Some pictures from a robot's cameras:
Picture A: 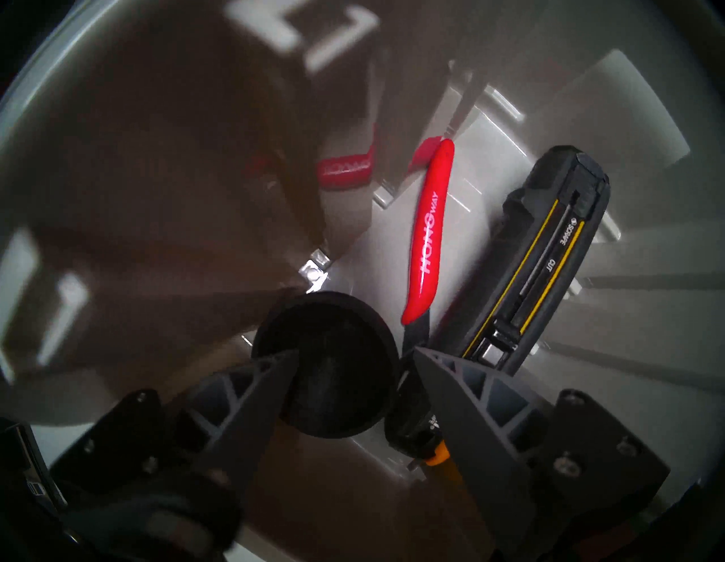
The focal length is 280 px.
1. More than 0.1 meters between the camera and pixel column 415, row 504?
yep
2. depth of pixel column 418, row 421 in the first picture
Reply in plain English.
That's 0.132 meters.
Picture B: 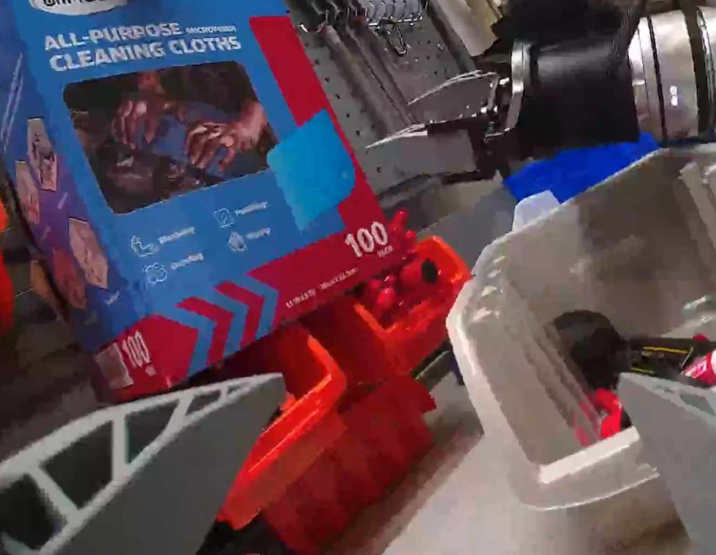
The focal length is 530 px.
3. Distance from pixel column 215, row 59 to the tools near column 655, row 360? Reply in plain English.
That's roughly 0.319 meters.
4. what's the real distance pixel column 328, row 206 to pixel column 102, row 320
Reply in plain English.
Straight line: 0.151 meters.
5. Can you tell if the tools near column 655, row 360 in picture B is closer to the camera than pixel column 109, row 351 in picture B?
yep
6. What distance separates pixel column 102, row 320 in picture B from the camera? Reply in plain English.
0.312 meters from the camera.
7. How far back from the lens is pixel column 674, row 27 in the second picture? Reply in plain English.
I'd say 0.240 meters.
